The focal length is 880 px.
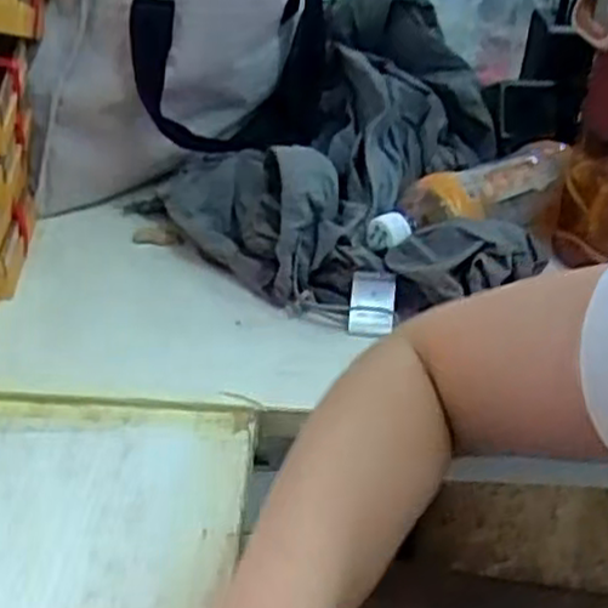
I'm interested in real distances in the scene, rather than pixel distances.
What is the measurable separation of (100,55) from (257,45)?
0.401 ft

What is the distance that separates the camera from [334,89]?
0.755 metres

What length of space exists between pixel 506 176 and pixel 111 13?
1.037 feet

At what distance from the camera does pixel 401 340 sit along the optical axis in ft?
1.369

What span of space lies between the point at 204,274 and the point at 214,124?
0.489 feet

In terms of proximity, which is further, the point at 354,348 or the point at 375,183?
the point at 375,183

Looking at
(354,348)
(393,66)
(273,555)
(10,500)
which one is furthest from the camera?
(393,66)

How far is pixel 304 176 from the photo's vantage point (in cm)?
63.3

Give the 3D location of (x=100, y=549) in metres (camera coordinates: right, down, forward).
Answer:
(-0.105, 0.127, 0.457)

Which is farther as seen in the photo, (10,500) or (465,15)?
(465,15)

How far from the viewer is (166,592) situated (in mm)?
440

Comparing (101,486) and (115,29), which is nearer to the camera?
(101,486)

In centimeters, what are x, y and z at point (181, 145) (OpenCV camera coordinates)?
(-9.3, -12.1, 69.6)

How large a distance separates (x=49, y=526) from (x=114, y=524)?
33mm

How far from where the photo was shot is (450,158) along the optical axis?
72.1cm

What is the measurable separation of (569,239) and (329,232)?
0.210 meters

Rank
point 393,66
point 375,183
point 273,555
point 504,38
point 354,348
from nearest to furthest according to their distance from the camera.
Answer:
point 273,555 < point 354,348 < point 375,183 < point 393,66 < point 504,38

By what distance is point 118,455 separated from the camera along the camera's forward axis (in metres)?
0.513

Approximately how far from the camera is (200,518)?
1.547 feet

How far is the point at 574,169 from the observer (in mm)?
682

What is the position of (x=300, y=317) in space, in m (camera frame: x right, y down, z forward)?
(-0.002, 0.010, 0.629)

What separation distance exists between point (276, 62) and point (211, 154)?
0.106 meters

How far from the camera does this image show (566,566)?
0.936 meters
